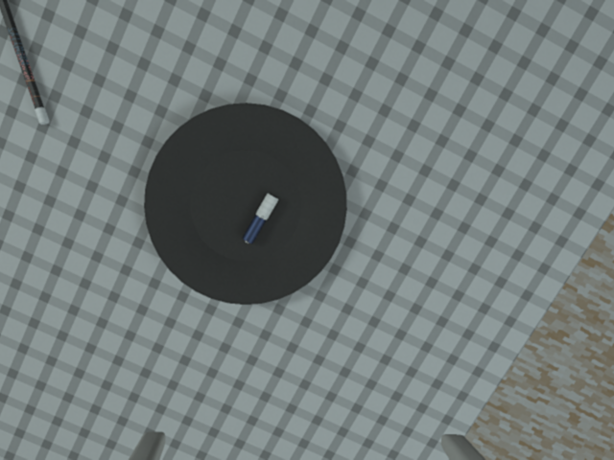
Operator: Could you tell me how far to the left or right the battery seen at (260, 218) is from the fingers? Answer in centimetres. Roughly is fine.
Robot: 1 cm left.
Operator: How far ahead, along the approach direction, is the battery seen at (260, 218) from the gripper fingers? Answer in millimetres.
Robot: ~240 mm.
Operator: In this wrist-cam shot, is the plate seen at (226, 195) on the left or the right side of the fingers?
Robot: Left.
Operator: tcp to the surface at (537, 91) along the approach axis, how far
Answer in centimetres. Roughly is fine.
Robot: ~25 cm.
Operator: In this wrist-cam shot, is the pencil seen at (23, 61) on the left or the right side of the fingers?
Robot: Left.
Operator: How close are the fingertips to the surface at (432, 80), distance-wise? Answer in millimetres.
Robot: ~317 mm.
